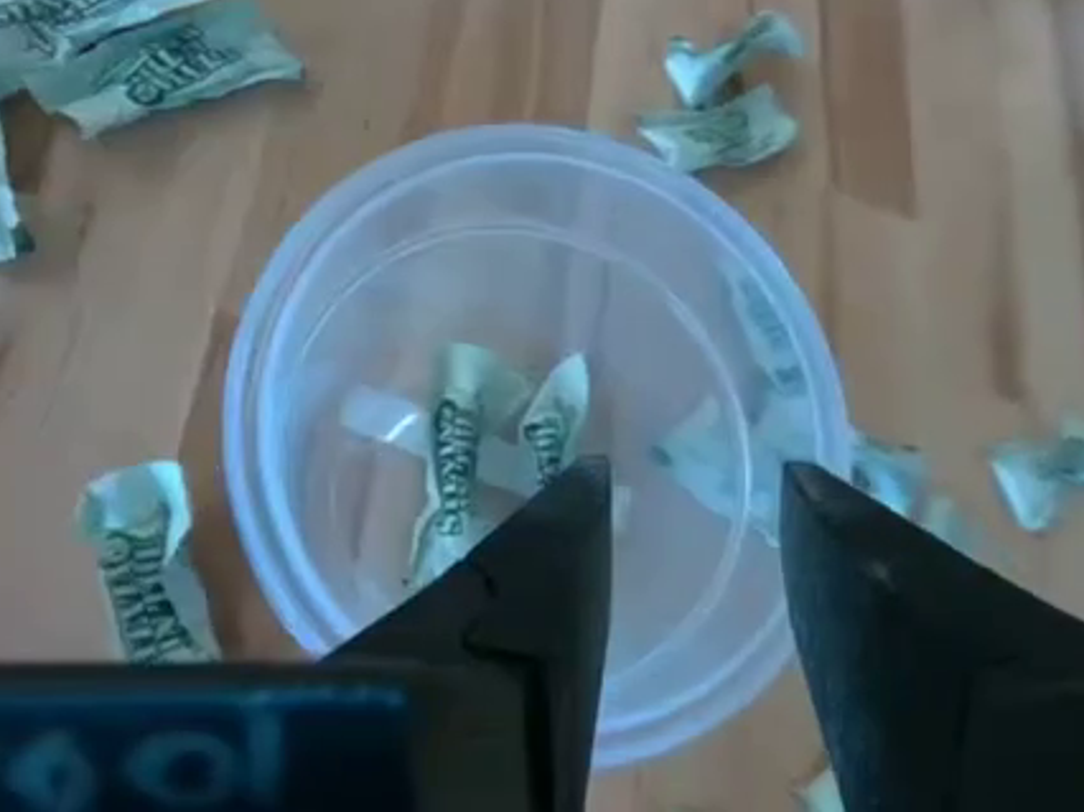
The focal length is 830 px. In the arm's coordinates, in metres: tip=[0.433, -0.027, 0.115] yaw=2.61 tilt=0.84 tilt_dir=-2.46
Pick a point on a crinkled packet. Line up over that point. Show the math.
Crinkled packet: pixel (52, 1)
Where the gripper would land: (507, 611)
Offset right in the picture ≈ -0.131 m
Offset up in the picture ≈ 0.140 m
Picture right, in the arm's axes = (cos(yaw), sin(yaw)) = (cos(2.61), sin(2.61)) = (-0.862, 0.507)
Picture up, in the arm's axes = (-sin(yaw), cos(yaw)) = (-0.507, -0.862)
Move = offset right · picture right + offset up · picture up = -0.131 · (-0.862, 0.507) + 0.140 · (-0.507, -0.862) = (0.042, -0.187) m
New position = tip + move = (0.433, -0.027) + (0.042, -0.187) = (0.475, -0.214) m
Distance to move = √(0.042² + (-0.187)²) = 0.192 m
Lined up before moving (within 0.02 m)? 0.192 ≥ 0.02, so no
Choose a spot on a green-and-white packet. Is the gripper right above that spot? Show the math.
Green-and-white packet: pixel (136, 502)
Where the gripper would land: (507, 611)
Offset right in the picture ≈ -0.085 m
Offset up in the picture ≈ 0.018 m
Picture right, in the arm's axes = (cos(yaw), sin(yaw)) = (cos(2.61), sin(2.61)) = (-0.862, 0.507)
Picture up, in the arm's axes = (-sin(yaw), cos(yaw)) = (-0.507, -0.862)
Move = offset right · picture right + offset up · picture up = -0.085 · (-0.862, 0.507) + 0.018 · (-0.507, -0.862) = (0.064, -0.059) m
New position = tip + move = (0.433, -0.027) + (0.064, -0.059) = (0.497, -0.086) m
Distance to move = √(0.064² + (-0.059)²) = 0.087 m
Lined up (within 0.02 m)? 0.087 ≥ 0.02, so no
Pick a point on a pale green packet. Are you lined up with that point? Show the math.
Pale green packet: pixel (204, 52)
Where the gripper would land: (507, 611)
Offset right in the picture ≈ -0.094 m
Offset up in the picture ≈ 0.137 m
Picture right, in the arm's axes = (cos(yaw), sin(yaw)) = (cos(2.61), sin(2.61)) = (-0.862, 0.507)
Picture up, in the arm's axes = (-sin(yaw), cos(yaw)) = (-0.507, -0.862)
Move = offset right · picture right + offset up · picture up = -0.094 · (-0.862, 0.507) + 0.137 · (-0.507, -0.862) = (0.012, -0.166) m
New position = tip + move = (0.433, -0.027) + (0.012, -0.166) = (0.445, -0.193) m
Distance to move = √(0.012² + (-0.166)²) = 0.166 m
Lined up (within 0.02 m)? 0.166 ≥ 0.02, so no
